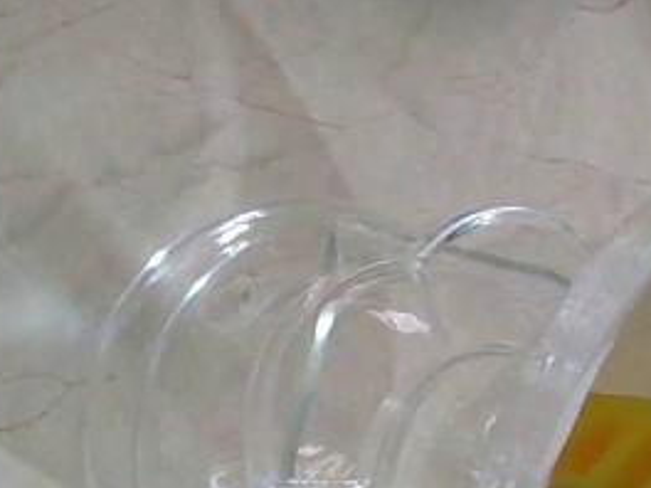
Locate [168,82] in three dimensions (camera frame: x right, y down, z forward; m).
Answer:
(-0.038, -0.040, 0.248)

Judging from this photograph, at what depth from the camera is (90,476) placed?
9.35 inches

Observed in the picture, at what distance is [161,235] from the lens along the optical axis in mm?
246

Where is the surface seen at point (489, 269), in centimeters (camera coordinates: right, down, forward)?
(4.9, 0.8, 28.5)

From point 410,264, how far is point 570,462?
0.153 m

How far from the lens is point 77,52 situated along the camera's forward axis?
0.240 m

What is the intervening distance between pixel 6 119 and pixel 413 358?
0.399 feet

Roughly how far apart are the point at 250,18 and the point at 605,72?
0.395 ft

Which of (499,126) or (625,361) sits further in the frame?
(499,126)

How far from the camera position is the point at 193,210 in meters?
0.250

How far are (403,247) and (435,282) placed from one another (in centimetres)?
1.4

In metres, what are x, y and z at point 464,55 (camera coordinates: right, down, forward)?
(0.042, -0.056, 0.285)

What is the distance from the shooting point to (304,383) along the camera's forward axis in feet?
0.852

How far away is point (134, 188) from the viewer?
0.244 metres

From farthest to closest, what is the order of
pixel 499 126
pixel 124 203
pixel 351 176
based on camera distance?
1. pixel 499 126
2. pixel 351 176
3. pixel 124 203

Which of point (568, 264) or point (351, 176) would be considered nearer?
point (351, 176)

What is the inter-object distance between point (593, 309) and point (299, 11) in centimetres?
18.8

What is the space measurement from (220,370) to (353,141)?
7.1 centimetres

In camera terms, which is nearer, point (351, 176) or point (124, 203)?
point (124, 203)

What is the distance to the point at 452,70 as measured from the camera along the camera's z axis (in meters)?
0.282

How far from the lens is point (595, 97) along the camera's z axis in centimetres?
30.5

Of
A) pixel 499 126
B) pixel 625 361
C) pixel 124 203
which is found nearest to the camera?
pixel 625 361

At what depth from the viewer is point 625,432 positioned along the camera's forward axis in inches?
4.76
